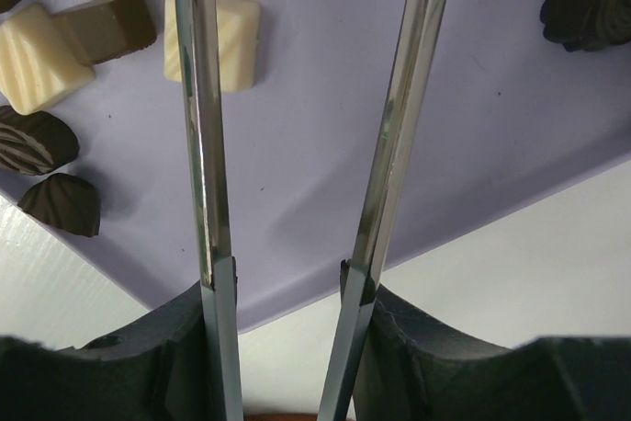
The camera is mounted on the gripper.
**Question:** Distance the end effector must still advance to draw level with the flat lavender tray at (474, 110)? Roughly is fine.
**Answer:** 3 centimeters

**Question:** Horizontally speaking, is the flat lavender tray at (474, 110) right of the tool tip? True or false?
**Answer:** true

